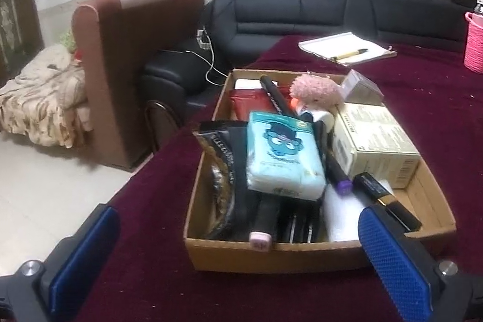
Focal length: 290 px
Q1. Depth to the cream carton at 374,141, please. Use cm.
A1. Around 24.7 centimetres.

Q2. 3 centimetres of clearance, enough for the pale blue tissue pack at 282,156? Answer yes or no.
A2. no

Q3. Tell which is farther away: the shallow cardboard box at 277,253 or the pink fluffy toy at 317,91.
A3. The pink fluffy toy sits farther back.

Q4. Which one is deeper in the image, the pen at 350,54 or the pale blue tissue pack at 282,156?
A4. That would be the pen.

